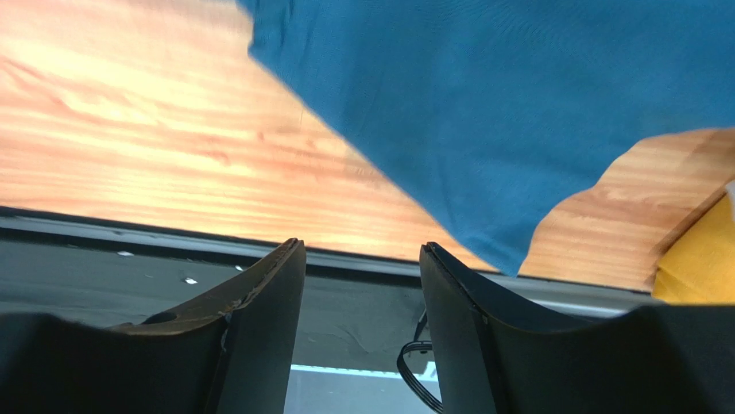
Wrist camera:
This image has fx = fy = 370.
<question>Estimate the distance between the camera and the surface at (x=351, y=157).
1: 0.307 metres
2: 0.191 metres</question>
<answer>2</answer>
<question>Measure the surface at (x=466, y=167) to the surface at (x=230, y=344), straight line.
1: 0.298 metres
2: 0.154 metres</question>
<answer>2</answer>
<question>Checking: how far is the surface at (x=230, y=344) from my camera right now?
1: 0.044 metres
2: 0.072 metres</question>
<answer>2</answer>
